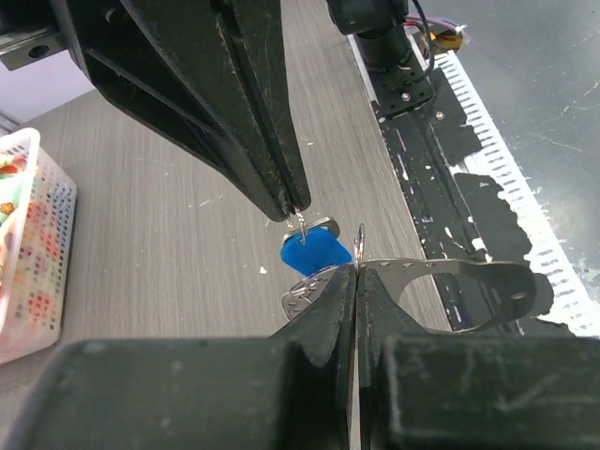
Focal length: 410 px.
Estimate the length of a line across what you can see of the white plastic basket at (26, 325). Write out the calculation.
Physical size: about 32.5 cm
Opposite edges: (14, 358), (31, 128)
Apparent size = sqrt((31 - 14)^2 + (358 - 128)^2) = 231 px
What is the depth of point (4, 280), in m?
0.463
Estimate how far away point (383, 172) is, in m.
0.501
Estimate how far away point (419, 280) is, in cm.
43.1
